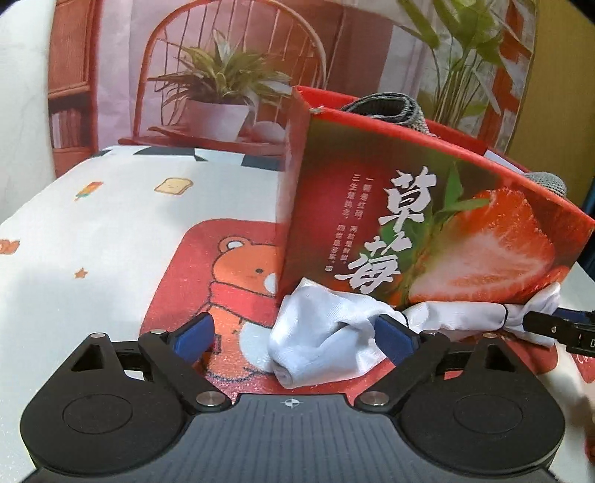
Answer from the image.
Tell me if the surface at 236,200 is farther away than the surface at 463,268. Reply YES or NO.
YES
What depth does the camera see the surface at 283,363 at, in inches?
5.0
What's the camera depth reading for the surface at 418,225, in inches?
5.8
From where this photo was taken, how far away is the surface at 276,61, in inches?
18.0
